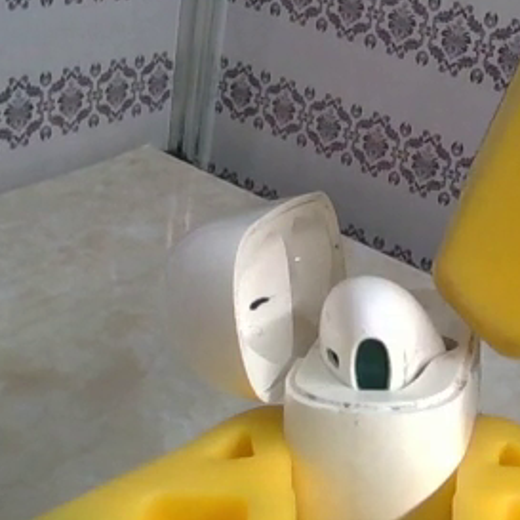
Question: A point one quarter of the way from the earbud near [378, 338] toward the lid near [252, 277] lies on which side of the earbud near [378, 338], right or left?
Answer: left

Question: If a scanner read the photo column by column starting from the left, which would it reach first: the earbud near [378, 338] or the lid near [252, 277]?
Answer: the lid

